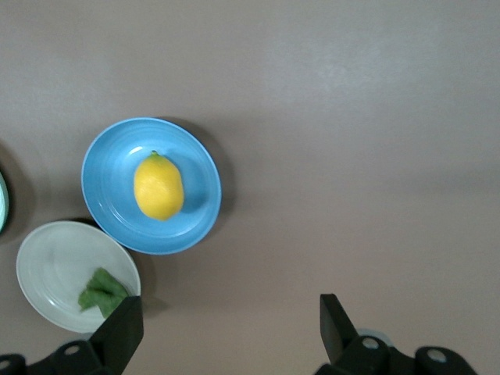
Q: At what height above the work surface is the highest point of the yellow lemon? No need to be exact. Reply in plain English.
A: Its top is 6 centimeters up.
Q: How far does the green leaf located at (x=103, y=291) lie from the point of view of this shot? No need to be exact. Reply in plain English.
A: 48 centimeters.
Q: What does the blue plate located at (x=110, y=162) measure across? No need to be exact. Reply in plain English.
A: Probably around 19 centimeters.
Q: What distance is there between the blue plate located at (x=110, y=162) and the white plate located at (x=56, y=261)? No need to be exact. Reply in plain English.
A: Somewhere around 20 centimeters.
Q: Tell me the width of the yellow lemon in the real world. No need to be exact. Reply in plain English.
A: My estimate is 7 centimeters.
